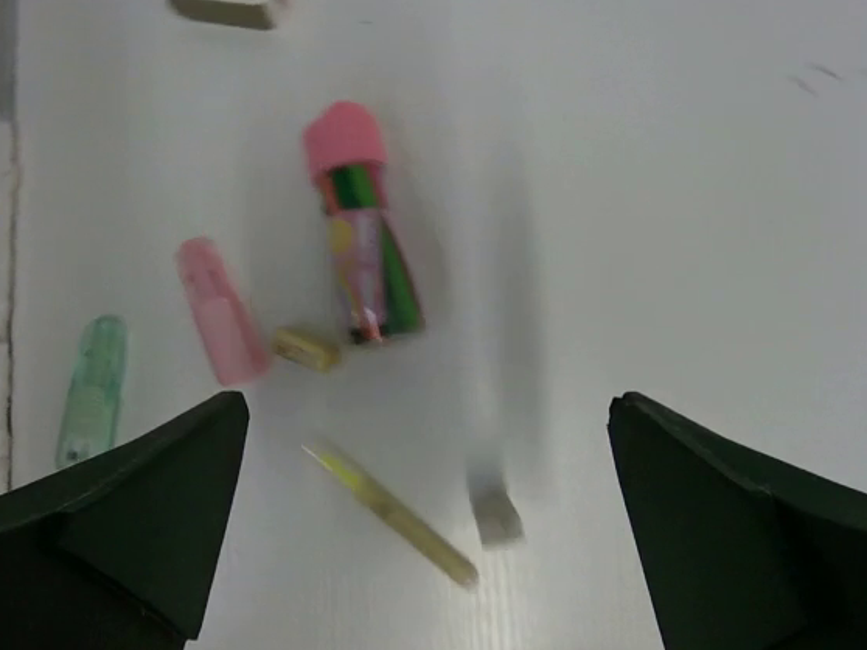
width (the pink marker seen at (230, 336)): 3 cm
length of the pink marker seen at (230, 336): 9 cm
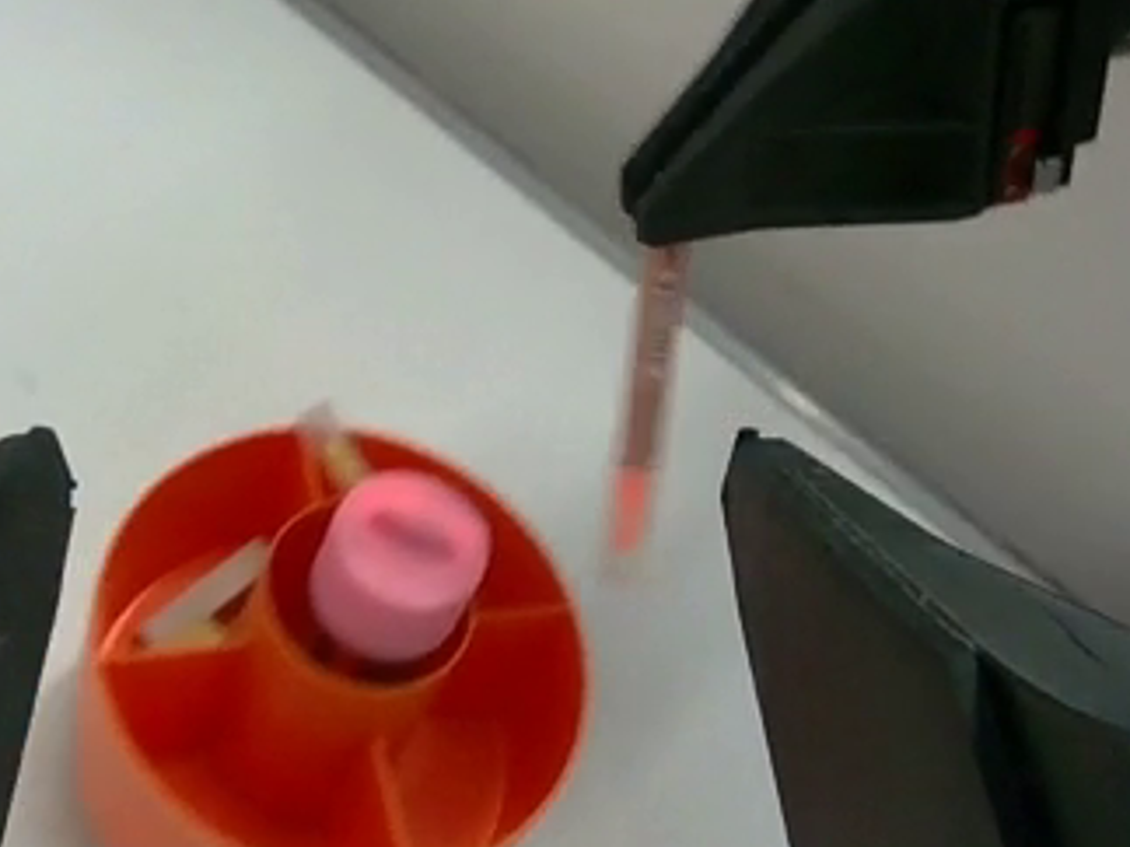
width (the pink stubby marker): 4 cm
